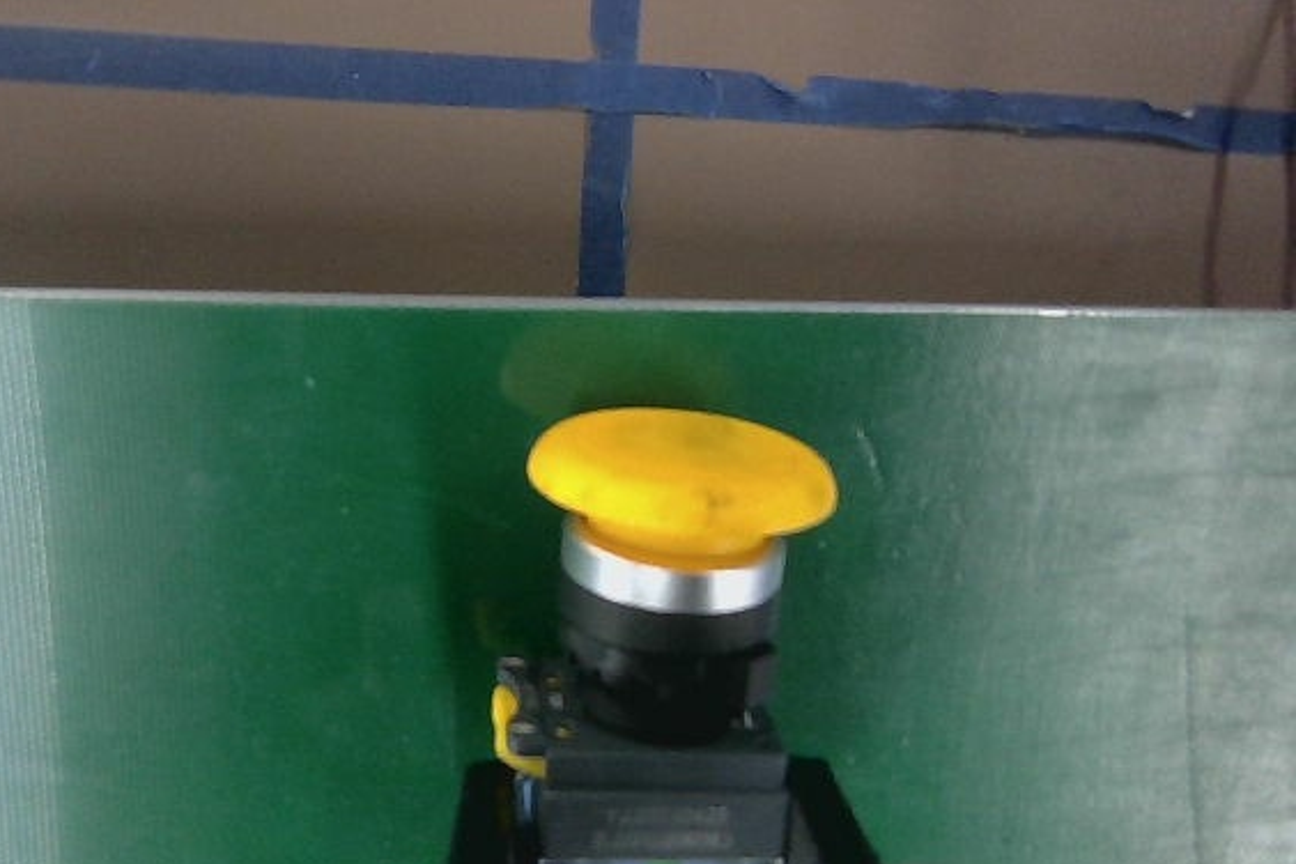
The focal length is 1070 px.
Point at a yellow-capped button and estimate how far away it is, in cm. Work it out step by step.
Pixel: (669, 488)
Opposite edges: (530, 477), (835, 501)
Size in pixels = √((835 − 530)² + (501 − 477)²) = 306 px
Physical size ≈ 4.2 cm
Distance = focal length × physical size ÷ size in pixels = 1070 × 4.2 ÷ 306 = 14.7 cm
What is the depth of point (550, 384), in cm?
15.9
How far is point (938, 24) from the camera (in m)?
0.228
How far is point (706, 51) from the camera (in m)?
0.222
